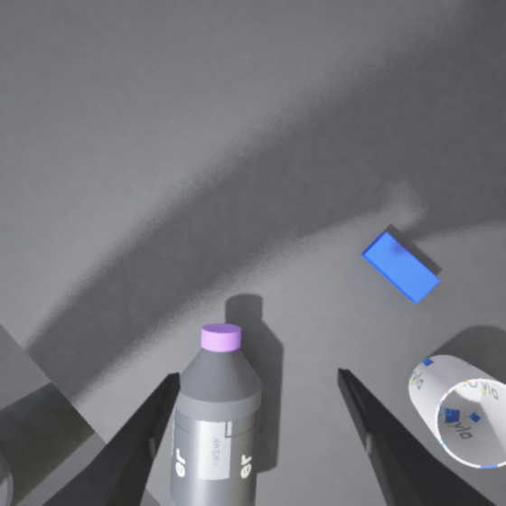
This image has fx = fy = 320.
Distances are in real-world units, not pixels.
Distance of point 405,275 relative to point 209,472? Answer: 7.8 inches
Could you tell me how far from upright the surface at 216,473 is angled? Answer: 76 deg
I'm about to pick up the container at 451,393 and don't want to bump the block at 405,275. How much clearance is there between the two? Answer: 1.9 inches
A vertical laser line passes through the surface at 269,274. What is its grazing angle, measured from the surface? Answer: 90 deg
